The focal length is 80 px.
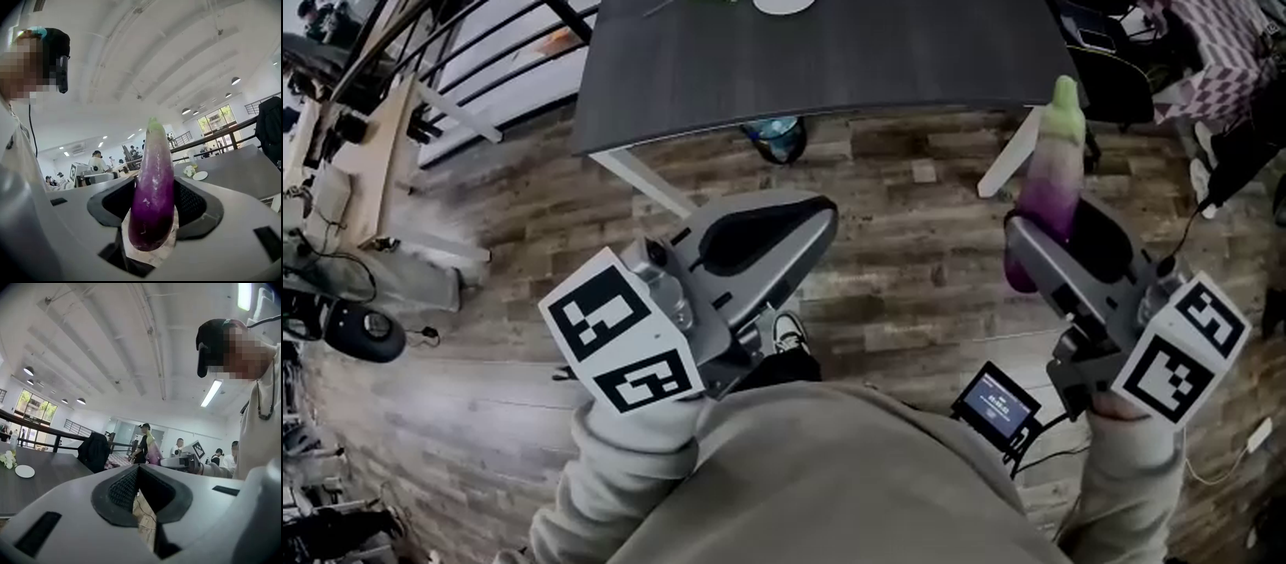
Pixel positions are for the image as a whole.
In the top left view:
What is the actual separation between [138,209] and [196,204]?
0.193 ft

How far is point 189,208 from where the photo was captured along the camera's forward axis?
58mm

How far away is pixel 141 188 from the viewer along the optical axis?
0.084 m

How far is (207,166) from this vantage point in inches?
28.27

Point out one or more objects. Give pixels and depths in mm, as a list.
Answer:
- eggplant [153,192]: 78 mm

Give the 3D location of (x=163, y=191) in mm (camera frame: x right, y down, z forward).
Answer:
(23, 54, 78)

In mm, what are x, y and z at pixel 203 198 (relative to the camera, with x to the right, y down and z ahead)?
(47, 47, 46)

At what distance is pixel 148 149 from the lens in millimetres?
100

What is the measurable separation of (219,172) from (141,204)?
2.763 feet

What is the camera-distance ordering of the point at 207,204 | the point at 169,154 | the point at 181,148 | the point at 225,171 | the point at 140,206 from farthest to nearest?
the point at 181,148 → the point at 225,171 → the point at 169,154 → the point at 140,206 → the point at 207,204

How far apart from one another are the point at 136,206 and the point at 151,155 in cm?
6.0

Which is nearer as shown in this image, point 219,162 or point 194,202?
point 194,202

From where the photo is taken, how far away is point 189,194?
61 mm

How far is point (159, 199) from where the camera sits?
0.244ft

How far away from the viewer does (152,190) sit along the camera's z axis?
79 millimetres

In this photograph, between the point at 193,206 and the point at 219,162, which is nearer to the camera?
the point at 193,206

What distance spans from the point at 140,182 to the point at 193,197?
0.056 meters

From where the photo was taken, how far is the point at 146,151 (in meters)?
0.100
